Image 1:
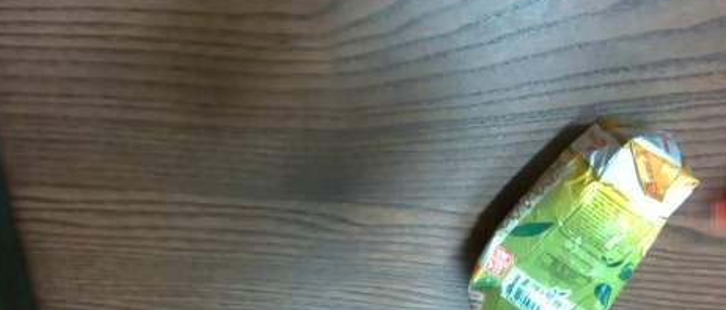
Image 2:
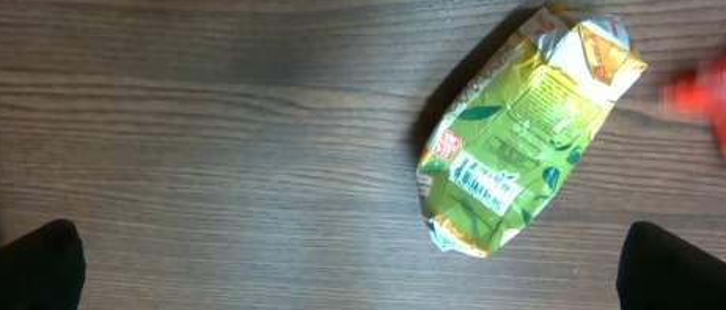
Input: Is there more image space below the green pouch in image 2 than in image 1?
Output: yes
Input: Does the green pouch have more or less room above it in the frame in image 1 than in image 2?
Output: more
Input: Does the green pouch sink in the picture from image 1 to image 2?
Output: no
